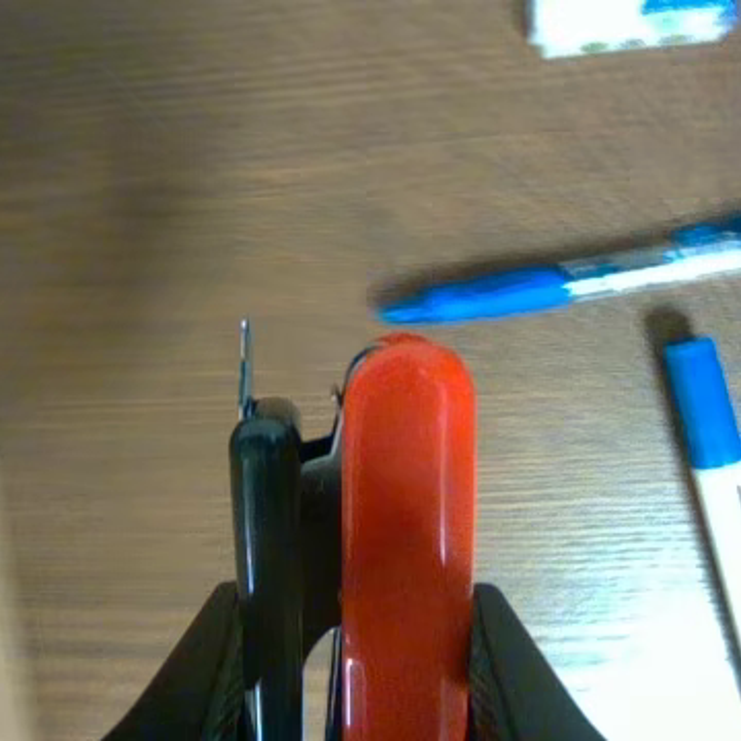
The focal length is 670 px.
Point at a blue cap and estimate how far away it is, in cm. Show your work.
Pixel: (711, 435)
Opposite edges: (688, 342), (719, 466)
Size in the image = sqrt((719 - 688)^2 + (466 - 342)^2) = 128 px
Real size ≈ 3.8 cm
Distance = focal length * real size / size in the image = 670 * 3.8 / 128 = 19.9 cm
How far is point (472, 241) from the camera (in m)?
0.208
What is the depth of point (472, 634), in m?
0.081
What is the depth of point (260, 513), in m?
0.084
